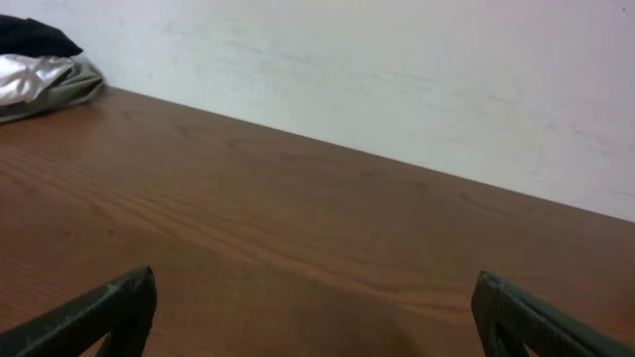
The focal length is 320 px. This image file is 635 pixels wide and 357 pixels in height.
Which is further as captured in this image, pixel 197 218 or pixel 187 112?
pixel 187 112

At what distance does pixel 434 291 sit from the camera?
1.100ft

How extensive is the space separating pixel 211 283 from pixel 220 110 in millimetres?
420

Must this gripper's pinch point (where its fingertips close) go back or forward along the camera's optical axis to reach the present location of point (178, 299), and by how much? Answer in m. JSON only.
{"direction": "forward", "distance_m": 0.179}

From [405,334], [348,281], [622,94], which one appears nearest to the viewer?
[405,334]

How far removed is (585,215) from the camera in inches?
21.52

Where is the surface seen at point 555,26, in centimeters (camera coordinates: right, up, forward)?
(34.4, 21.6, 45.5)

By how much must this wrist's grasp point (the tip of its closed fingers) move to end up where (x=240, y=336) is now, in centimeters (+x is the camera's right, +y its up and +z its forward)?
(-5.9, -9.3, 16.1)

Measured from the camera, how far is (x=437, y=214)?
1.527 feet

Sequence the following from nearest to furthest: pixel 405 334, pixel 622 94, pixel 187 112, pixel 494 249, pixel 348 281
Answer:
pixel 405 334
pixel 348 281
pixel 494 249
pixel 622 94
pixel 187 112

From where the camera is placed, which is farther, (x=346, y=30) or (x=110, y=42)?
(x=110, y=42)

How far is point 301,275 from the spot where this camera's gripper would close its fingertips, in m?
0.24

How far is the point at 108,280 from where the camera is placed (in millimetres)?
278

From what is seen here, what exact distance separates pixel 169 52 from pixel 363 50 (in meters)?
0.37

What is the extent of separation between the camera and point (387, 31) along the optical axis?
507 mm

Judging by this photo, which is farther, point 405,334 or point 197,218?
point 197,218

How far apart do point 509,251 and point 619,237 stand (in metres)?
0.24

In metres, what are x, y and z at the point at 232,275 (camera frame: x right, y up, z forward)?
(-0.078, -0.094, 0.307)

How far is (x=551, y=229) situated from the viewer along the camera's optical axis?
1.588ft

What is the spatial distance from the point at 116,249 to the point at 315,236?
0.20 meters

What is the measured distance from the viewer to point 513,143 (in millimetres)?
538

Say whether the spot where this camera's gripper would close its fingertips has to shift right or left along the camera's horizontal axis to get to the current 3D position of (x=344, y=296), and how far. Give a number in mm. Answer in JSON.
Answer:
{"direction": "right", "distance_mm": 29}

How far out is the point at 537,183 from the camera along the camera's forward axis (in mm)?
558

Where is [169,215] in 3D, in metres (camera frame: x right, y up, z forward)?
(-0.165, -0.044, 0.363)

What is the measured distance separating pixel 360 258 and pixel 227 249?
14.5cm

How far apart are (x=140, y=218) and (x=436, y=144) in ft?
1.55

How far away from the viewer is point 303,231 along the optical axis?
1.249ft
